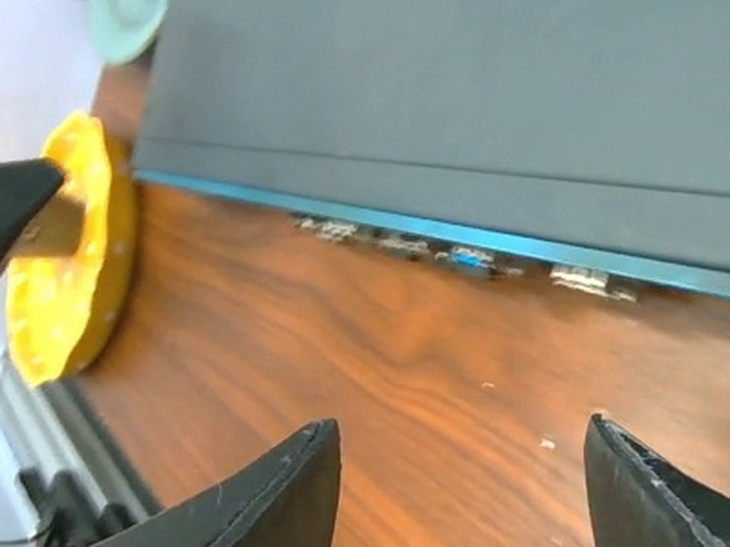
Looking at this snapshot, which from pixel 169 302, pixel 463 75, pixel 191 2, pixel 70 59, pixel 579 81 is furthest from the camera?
pixel 70 59

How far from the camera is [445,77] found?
0.22 metres

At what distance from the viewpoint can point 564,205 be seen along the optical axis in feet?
0.58

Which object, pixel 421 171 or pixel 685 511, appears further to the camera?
pixel 421 171

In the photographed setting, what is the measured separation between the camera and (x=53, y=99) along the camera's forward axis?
2.022 ft

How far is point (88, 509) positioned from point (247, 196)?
11.08 inches

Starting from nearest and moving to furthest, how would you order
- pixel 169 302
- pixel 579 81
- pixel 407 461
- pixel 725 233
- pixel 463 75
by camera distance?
pixel 725 233 < pixel 579 81 < pixel 463 75 < pixel 407 461 < pixel 169 302

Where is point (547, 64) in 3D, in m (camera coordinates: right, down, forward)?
(0.049, -0.055, 0.192)

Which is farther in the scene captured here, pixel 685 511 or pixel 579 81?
pixel 579 81

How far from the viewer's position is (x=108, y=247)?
1.578 ft

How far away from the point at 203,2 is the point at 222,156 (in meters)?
0.09

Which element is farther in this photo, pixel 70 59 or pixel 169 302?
pixel 70 59

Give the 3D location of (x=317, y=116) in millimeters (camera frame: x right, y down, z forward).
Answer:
(-16, -57, 275)

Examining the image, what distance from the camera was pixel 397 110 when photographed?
23.9 cm

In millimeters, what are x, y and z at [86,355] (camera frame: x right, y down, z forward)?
(-184, 56, 505)

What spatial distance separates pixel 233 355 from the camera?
1.245ft

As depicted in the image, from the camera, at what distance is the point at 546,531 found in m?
0.21

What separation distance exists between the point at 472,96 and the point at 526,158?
0.03m

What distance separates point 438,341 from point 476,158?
0.273 feet

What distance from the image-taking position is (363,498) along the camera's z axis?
0.926 feet

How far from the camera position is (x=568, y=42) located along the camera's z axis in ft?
0.61

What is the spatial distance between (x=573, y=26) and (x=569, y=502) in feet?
0.44

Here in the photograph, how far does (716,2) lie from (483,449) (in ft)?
0.49
